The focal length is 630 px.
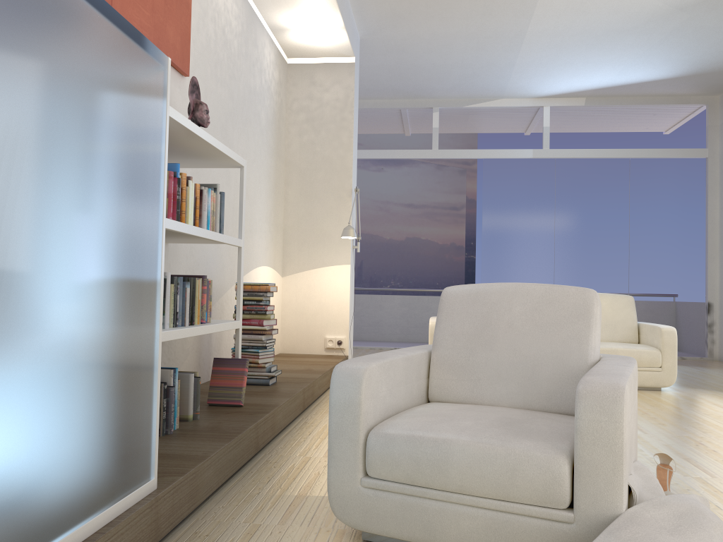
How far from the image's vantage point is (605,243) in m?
8.63

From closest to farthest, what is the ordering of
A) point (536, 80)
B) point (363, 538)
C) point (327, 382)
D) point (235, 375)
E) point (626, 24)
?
point (363, 538), point (235, 375), point (327, 382), point (626, 24), point (536, 80)

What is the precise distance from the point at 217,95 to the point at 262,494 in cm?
298

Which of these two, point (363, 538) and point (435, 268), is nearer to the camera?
point (363, 538)

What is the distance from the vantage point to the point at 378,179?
47.2 feet

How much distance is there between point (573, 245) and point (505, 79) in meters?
2.46

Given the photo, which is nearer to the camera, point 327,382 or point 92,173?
point 92,173

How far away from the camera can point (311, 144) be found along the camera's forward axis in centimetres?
648

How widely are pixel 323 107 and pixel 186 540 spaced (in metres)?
5.16

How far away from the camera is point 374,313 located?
10052mm

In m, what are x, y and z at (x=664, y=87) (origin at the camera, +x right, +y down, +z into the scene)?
(3.97, -2.41, 8.20)

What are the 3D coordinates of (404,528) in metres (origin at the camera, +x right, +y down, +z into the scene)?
(0.13, 0.80, 1.94)

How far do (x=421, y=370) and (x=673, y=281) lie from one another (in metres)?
7.25

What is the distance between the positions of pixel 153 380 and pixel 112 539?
18.8 inches

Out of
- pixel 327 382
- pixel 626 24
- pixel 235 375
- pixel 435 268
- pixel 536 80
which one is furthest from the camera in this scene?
pixel 435 268

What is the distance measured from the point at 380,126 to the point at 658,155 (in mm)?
4143

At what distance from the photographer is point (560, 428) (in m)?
2.01

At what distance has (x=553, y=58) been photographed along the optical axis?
7.31m

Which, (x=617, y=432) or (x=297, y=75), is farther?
(x=297, y=75)

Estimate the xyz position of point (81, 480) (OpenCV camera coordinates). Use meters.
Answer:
(-0.70, 0.53, 1.57)

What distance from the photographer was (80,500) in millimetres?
1570

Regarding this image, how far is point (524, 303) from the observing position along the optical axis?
96.3 inches

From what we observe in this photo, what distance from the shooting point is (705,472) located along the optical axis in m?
2.93
